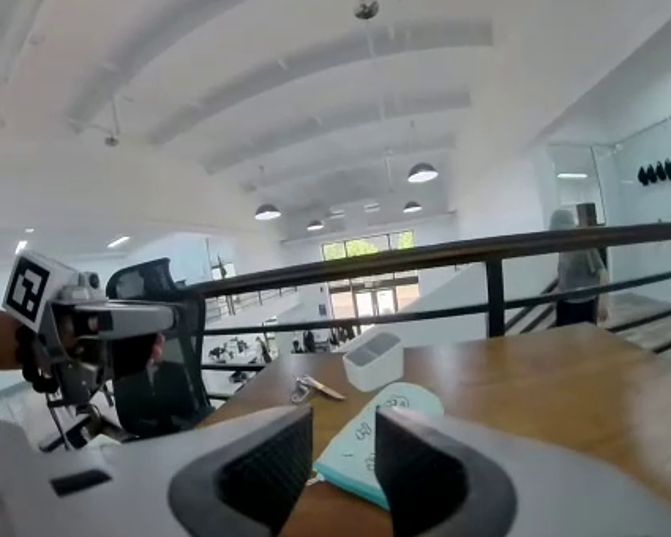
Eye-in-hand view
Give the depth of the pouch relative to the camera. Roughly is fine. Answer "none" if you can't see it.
About 1ft.

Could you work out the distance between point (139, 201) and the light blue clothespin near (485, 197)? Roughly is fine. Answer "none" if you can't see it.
none

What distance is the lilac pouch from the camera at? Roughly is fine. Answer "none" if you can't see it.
none

